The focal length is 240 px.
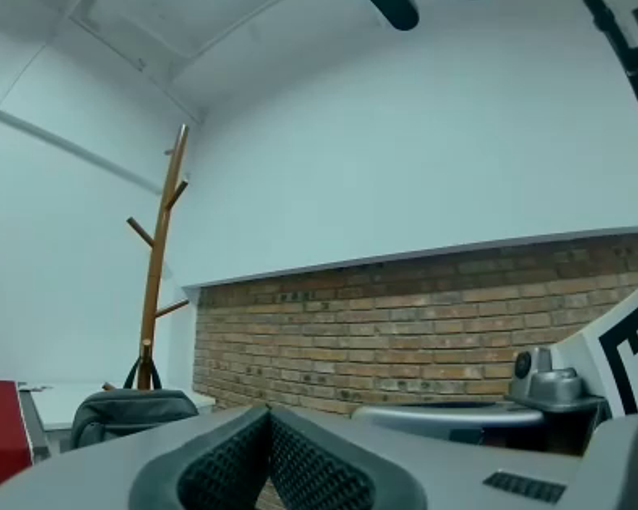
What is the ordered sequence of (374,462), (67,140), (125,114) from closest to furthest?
(374,462), (67,140), (125,114)

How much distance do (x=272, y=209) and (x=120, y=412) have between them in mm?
1176

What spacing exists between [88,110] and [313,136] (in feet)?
4.834

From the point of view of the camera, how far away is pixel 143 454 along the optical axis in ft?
0.159

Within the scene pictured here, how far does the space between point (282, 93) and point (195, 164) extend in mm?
910

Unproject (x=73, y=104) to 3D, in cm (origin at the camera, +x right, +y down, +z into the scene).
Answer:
(-146.0, -104.5, 96.4)

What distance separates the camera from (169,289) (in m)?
1.456

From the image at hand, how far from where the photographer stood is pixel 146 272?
1.383 metres

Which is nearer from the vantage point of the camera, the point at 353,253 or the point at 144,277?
the point at 353,253

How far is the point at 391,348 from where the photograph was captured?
3.280 feet

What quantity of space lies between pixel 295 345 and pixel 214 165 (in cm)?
143.5

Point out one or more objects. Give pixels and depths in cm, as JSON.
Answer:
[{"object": "rack", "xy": [156, 259], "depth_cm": 51.0}, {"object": "bag", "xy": [128, 415], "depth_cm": 30.2}]

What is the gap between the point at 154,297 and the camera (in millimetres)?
484

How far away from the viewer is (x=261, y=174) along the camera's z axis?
1453 millimetres

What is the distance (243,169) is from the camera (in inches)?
60.72

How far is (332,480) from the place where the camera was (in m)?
0.061

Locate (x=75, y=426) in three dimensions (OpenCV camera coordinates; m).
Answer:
(-0.418, 0.298, 0.231)

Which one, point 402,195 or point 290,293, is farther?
point 290,293
